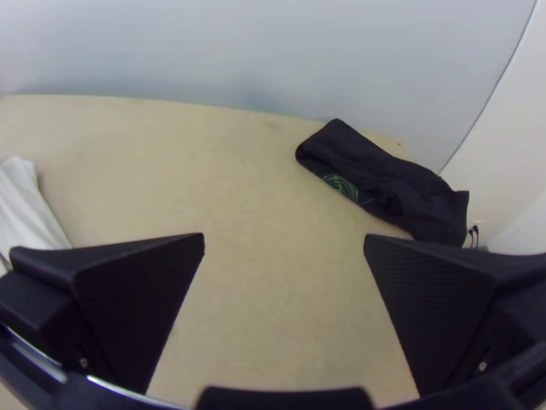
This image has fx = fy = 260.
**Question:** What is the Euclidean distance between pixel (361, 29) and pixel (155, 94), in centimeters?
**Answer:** 48.1

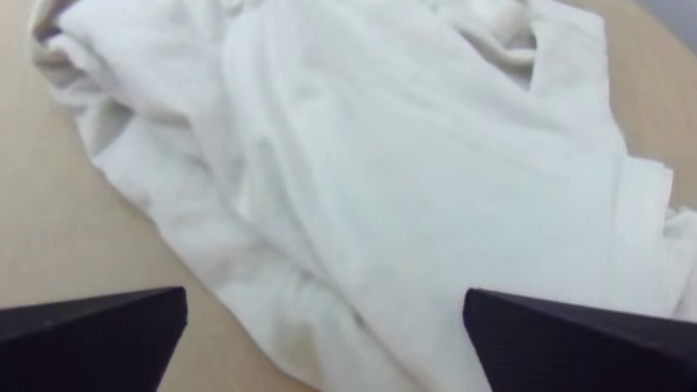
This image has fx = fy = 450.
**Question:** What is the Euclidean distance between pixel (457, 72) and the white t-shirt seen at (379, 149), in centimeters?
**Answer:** 4.3

